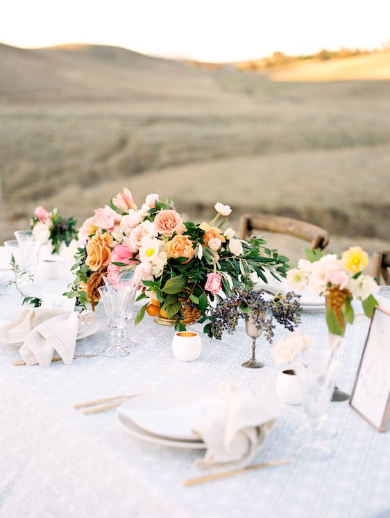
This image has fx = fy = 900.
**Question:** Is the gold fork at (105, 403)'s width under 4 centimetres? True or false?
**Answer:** true

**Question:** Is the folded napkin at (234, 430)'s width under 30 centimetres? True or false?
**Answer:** true

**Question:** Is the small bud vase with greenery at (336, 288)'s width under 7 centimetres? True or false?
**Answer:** false

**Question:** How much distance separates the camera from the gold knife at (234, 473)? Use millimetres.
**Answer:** 1302 millimetres

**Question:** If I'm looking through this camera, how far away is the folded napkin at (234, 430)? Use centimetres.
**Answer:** 132.4 centimetres

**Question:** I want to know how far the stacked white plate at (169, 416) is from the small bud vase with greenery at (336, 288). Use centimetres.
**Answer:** 35.5 centimetres

